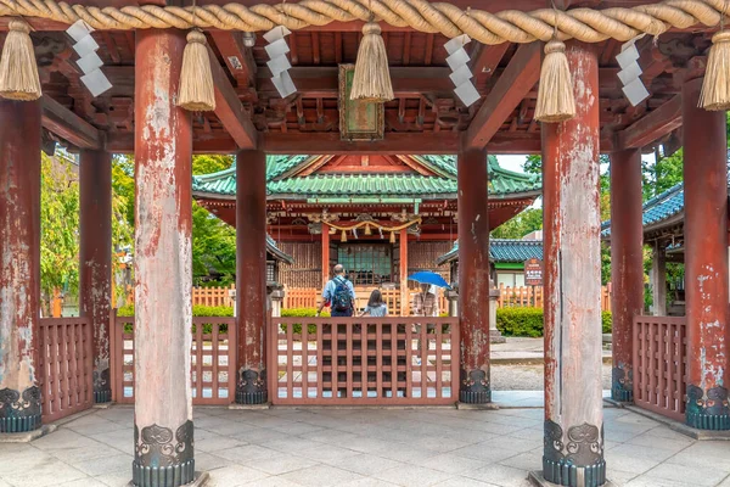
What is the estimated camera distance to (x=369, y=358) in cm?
664

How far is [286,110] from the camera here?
241 inches

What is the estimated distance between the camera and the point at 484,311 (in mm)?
6633

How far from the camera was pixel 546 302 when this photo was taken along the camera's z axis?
3693mm

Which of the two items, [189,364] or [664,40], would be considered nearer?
[189,364]

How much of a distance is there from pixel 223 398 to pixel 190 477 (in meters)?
3.00

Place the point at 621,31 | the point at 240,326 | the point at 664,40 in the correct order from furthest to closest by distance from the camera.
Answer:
the point at 240,326 → the point at 664,40 → the point at 621,31

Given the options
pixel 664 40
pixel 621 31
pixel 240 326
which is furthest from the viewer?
pixel 240 326

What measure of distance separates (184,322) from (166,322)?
0.36 feet

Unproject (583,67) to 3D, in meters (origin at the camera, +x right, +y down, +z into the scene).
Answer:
(1.36, -1.09, 3.64)

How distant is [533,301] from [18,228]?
57.7 ft

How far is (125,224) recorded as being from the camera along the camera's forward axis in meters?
15.0

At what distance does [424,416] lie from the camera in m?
5.83

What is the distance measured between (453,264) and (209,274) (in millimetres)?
9208

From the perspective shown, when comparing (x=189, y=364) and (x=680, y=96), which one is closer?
(x=189, y=364)

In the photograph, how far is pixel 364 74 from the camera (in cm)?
345

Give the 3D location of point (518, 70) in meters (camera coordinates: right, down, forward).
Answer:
(1.12, -1.26, 4.26)

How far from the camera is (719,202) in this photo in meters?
5.08

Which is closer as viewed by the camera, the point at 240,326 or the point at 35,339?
the point at 35,339

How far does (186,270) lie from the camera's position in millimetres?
3611

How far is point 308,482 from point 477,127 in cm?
385

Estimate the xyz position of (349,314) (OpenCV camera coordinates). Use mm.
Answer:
(-196, 916, 7535)

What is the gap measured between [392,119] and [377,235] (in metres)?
11.3
